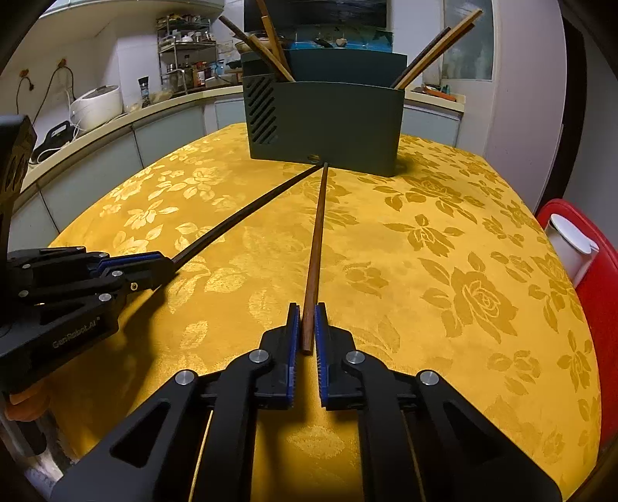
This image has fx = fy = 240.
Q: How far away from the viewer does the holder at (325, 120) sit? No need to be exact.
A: 26 centimetres
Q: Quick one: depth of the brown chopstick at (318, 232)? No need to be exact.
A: 19 centimetres
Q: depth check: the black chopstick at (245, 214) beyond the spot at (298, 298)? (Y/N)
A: Y
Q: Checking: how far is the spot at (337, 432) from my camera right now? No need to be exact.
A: 8 centimetres
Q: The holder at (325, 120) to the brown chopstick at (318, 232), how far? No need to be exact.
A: 16 centimetres
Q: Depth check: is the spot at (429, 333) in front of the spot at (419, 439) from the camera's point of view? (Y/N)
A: N
